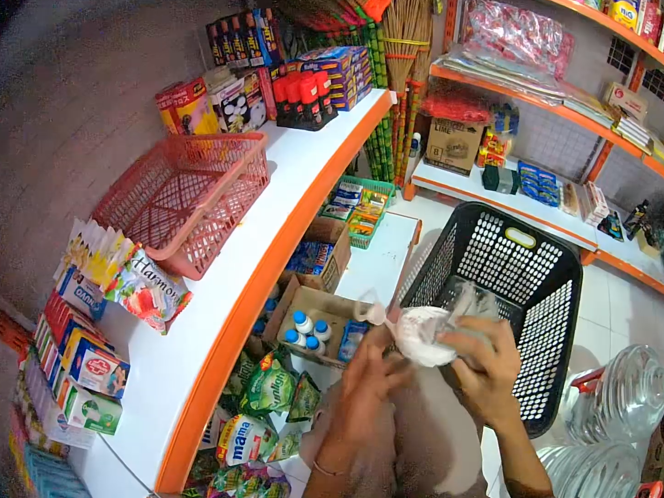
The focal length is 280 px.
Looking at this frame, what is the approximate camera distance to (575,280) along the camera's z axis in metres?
0.560

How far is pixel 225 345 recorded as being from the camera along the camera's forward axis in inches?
11.21

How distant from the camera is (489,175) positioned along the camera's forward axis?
40.24 inches

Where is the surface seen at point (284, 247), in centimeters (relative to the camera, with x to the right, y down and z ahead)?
(-6.1, -0.2, 35.8)

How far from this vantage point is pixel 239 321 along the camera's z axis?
302 millimetres

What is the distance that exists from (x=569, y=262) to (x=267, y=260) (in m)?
0.803

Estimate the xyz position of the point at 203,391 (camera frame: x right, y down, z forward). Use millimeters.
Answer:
(-145, 151, 253)

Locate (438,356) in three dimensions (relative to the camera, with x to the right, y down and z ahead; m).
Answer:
(0.109, 0.113, 0.264)

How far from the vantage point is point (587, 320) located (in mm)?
776

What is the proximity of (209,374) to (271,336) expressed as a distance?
1.201 feet

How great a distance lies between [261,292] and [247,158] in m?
0.169

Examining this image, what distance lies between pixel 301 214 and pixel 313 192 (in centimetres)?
4.1

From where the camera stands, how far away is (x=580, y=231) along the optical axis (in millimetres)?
856

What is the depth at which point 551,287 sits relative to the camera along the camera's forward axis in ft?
2.247

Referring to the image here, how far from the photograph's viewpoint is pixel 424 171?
109.7 centimetres

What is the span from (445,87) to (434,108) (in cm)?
25.3

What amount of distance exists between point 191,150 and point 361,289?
59.3 cm

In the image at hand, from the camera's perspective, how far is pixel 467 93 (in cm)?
97.3
